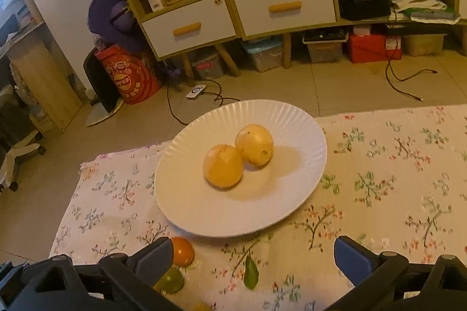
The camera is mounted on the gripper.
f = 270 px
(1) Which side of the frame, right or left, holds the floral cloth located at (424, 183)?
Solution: Right.
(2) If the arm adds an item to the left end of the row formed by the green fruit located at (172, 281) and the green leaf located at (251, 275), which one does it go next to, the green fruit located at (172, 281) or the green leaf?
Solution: The green fruit.
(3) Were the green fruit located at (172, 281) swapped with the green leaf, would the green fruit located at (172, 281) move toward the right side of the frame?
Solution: Yes.
